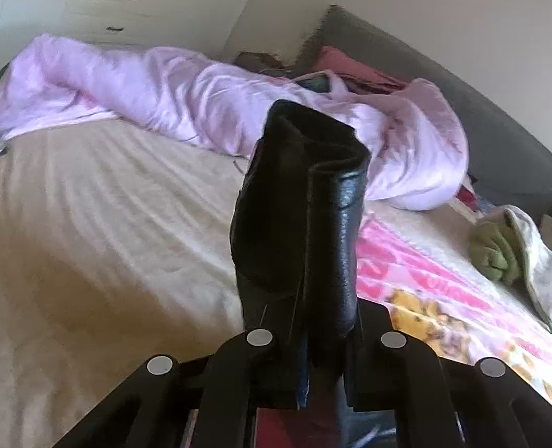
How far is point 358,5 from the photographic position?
188.4 centimetres

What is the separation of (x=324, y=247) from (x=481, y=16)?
97.62 inches

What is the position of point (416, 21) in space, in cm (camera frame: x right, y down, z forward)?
(94.3, -142.2, 175.5)

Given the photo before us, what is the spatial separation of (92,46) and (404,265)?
0.84m

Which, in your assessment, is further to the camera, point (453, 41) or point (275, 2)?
point (275, 2)

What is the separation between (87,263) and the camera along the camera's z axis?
332mm

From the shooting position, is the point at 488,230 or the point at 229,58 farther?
the point at 229,58

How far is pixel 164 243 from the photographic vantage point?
420 millimetres

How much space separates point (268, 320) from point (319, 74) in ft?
4.11

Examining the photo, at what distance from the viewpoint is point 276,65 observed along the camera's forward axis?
2107mm

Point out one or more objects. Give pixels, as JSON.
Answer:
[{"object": "sleeve cuff", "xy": [304, 201]}]

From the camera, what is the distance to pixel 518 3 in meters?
1.37

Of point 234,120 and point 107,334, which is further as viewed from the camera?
point 234,120

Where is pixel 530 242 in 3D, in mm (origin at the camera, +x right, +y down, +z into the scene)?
(847, 80, 833)

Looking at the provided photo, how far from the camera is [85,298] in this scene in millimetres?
297

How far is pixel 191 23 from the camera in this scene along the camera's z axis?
1.96 metres

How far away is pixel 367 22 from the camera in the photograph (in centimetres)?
187.0

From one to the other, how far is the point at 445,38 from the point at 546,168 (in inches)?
45.45
